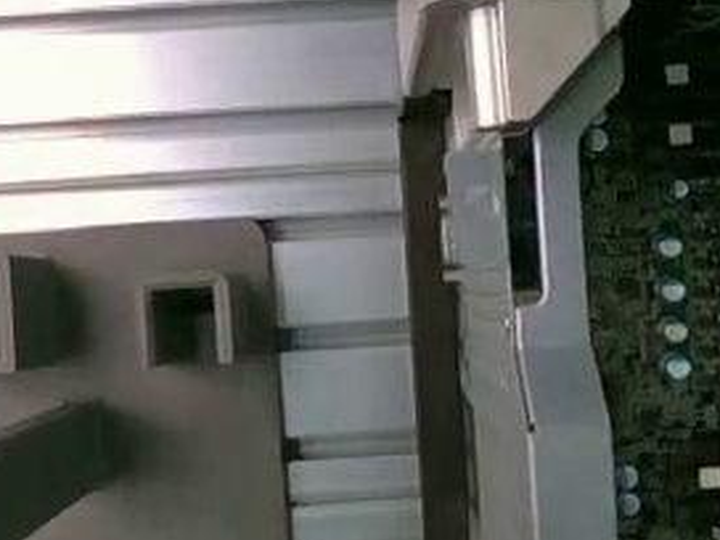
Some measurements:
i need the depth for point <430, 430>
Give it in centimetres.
36.3
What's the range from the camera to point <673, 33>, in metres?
0.349
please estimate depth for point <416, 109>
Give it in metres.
0.348
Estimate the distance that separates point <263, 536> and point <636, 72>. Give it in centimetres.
20.9
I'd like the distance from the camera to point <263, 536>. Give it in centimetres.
37.4
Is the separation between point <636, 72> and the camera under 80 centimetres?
yes
